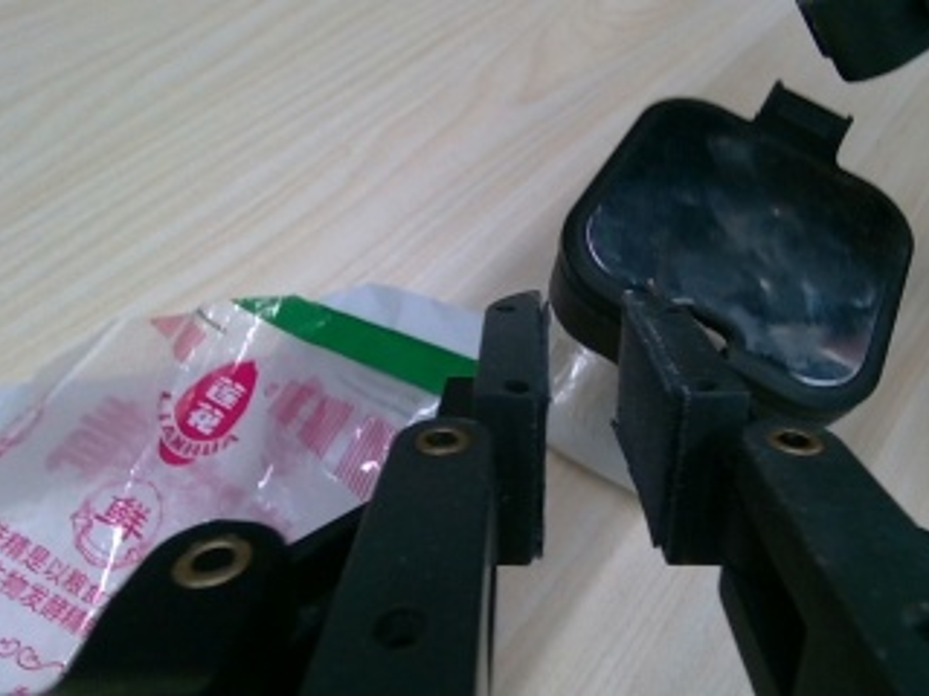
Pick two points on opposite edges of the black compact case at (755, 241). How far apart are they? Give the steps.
Real size ≈ 7.4 cm
Opposite edges: (590, 186), (901, 291)
Apparent size = √((901 − 590)² + (291 − 186)²) = 328 px
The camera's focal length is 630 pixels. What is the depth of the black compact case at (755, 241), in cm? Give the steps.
Distance = focal length × real size / apparent size = 630 × 7.4 / 328 = 14.2 cm
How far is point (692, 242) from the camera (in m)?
0.138
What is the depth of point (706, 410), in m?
0.074
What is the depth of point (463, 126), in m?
0.267
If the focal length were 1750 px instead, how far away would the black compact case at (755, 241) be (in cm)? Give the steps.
Distance = focal length × real size / apparent size = 1750 × 7.4 / 328 = 39.5 cm
